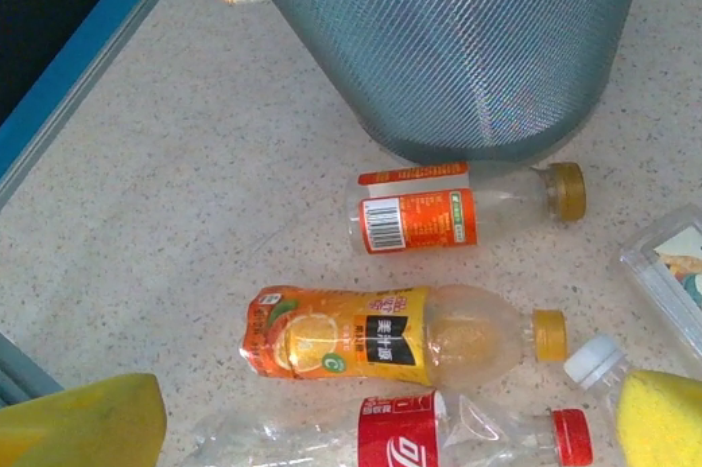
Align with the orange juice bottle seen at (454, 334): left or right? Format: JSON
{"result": "right"}
